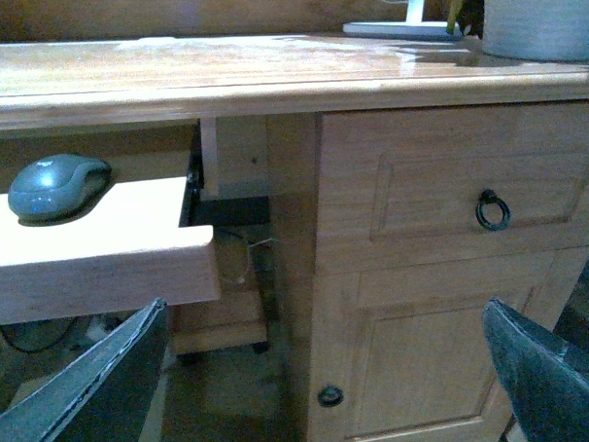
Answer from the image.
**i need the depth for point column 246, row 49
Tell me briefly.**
589 mm from the camera.

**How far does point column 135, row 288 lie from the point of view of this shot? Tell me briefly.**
Depth: 240 mm.

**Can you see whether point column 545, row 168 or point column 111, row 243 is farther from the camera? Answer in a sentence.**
Point column 545, row 168 is farther.

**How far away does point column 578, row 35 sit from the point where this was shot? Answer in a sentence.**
Its depth is about 442 mm.

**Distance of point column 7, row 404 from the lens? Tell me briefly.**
Roughly 892 mm from the viewpoint.

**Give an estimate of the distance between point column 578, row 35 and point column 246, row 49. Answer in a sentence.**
It's about 425 mm.

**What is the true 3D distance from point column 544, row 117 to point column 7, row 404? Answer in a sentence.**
They're about 1189 mm apart.

